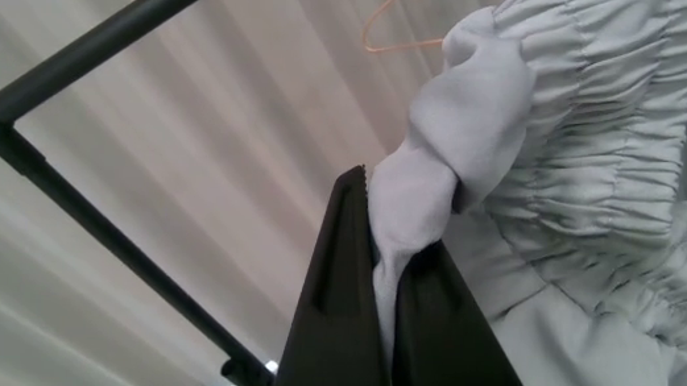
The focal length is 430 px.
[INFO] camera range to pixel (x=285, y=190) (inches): 46
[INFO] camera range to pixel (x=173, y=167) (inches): 41
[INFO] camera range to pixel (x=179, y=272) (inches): 45
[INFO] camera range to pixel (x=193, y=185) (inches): 42
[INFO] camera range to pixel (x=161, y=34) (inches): 35
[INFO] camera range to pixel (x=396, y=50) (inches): 42
